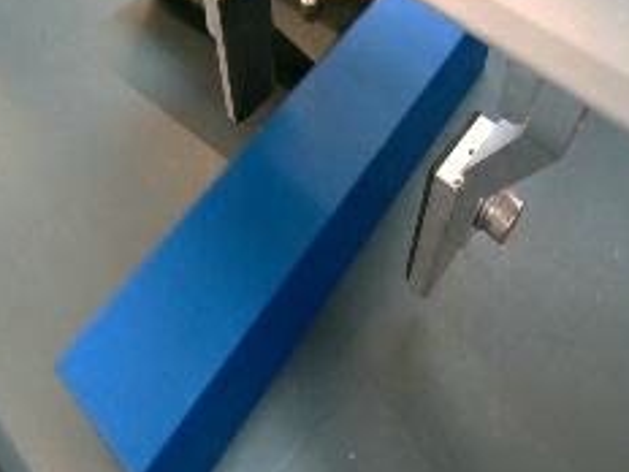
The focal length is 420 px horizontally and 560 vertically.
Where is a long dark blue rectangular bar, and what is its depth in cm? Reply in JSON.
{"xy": [169, 372], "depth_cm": 11.2}
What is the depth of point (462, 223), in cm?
11.8
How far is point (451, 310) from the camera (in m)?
0.15
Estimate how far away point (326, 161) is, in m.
0.14
